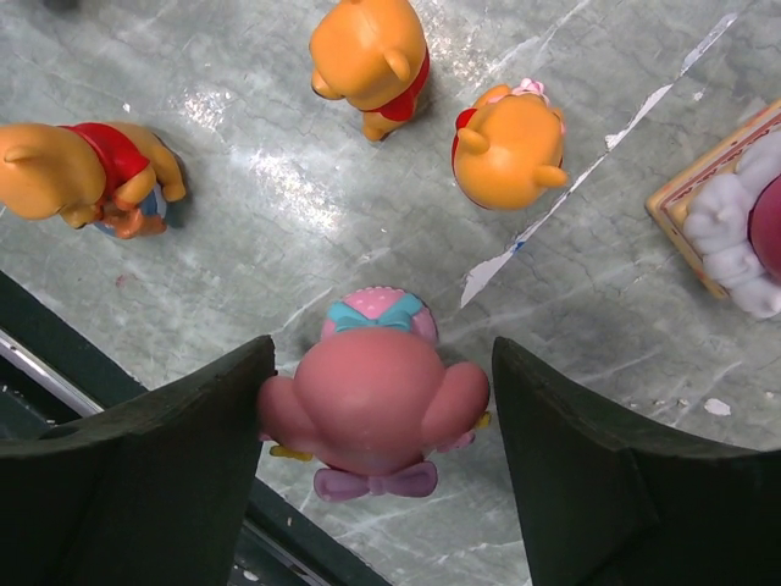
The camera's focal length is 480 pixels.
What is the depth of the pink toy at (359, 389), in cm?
11.3
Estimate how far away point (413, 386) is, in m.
0.110
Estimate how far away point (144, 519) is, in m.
0.077
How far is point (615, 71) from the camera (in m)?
0.134
